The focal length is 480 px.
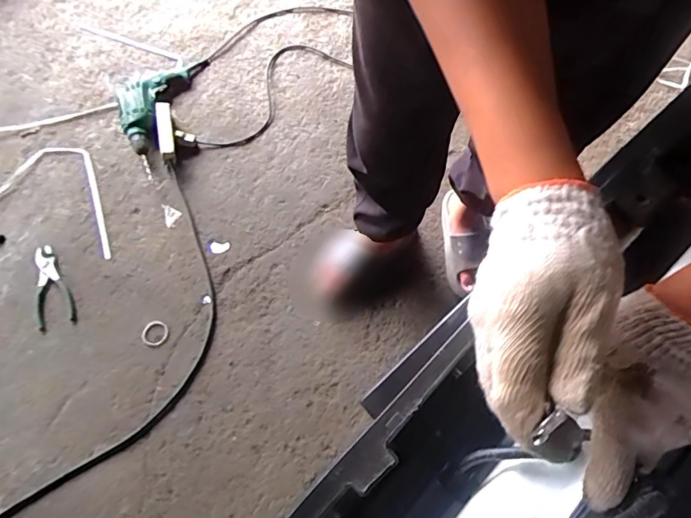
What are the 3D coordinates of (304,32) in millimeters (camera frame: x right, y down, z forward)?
(-103, -627, 1346)

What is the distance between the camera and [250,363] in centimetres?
109.8

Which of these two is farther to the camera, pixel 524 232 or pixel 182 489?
pixel 182 489

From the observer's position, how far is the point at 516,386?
0.757 ft

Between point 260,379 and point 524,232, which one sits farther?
point 260,379

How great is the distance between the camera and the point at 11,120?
1.442 m

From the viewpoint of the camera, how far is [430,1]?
293mm

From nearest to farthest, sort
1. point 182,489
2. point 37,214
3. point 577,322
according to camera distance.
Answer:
point 577,322
point 182,489
point 37,214

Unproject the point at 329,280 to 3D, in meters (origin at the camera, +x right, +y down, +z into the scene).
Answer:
(-0.027, 0.048, 1.130)

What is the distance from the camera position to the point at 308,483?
3.404 ft

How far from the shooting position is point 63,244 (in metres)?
1.262

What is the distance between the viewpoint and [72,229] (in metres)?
1.271

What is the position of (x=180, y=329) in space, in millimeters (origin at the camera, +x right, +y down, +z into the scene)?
(-353, 155, 1152)

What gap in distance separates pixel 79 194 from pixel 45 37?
1.660 feet

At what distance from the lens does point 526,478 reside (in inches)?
12.47

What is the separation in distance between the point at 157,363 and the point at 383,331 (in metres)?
0.491

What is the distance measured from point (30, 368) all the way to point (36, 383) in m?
0.040

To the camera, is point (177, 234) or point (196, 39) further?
point (196, 39)

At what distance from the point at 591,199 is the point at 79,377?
1177 millimetres

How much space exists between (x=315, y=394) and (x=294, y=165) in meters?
0.552

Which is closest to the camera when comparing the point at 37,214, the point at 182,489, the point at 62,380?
the point at 182,489

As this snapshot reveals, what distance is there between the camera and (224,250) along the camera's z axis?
1192 mm

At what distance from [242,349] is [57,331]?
40.7 cm
